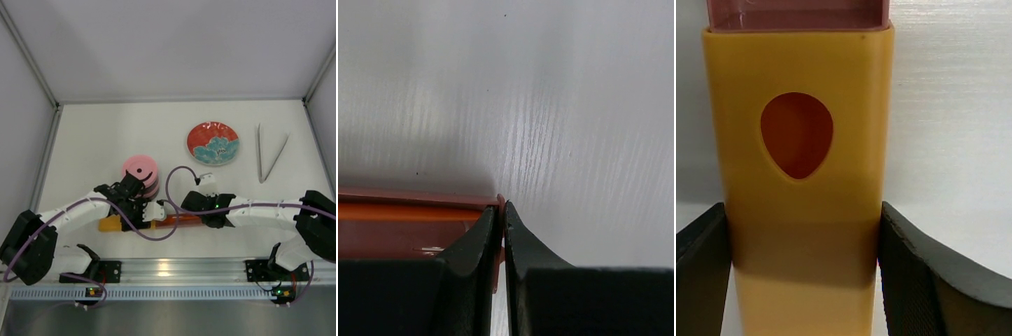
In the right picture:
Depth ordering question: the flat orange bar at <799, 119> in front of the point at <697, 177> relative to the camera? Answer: yep
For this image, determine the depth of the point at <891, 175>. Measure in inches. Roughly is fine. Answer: Somewhere near 6in.
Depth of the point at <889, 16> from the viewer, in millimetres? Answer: About 124mm from the camera.
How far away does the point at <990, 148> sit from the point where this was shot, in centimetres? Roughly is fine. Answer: Approximately 15cm.
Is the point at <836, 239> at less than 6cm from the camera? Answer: nope
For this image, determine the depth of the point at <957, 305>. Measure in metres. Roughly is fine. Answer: That's 0.07m.
